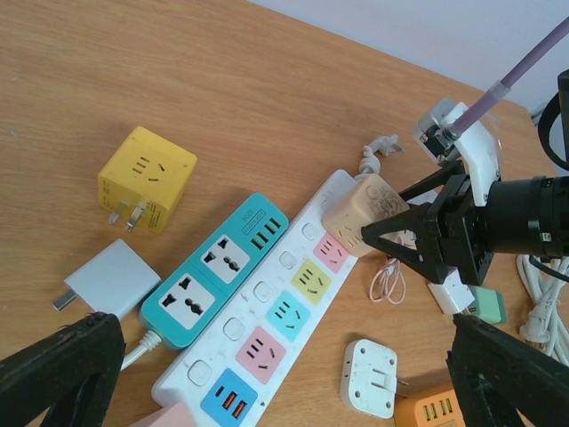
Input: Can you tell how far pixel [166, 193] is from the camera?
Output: It's roughly 0.279 meters from the lens.
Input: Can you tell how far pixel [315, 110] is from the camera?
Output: It's roughly 0.484 meters from the lens.
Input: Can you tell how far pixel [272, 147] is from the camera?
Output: It's roughly 0.424 meters from the lens.
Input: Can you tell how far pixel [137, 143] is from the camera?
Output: It's roughly 0.287 meters from the lens.
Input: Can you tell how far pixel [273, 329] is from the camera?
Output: It's roughly 0.299 meters from the lens.
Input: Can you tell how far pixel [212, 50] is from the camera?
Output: It's roughly 0.451 meters from the lens.
